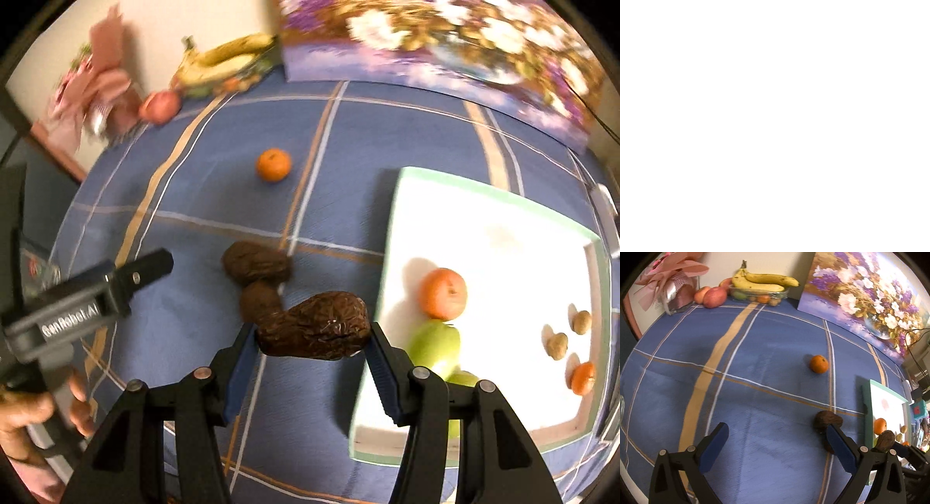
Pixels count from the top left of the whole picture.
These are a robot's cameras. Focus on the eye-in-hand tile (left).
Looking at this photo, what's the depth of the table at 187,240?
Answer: It's 229 mm away.
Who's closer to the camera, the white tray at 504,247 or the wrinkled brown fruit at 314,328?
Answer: The wrinkled brown fruit.
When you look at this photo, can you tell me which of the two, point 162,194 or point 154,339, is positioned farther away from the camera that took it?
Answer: Point 162,194 is deeper.
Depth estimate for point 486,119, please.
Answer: Point 486,119 sits about 221 mm away.
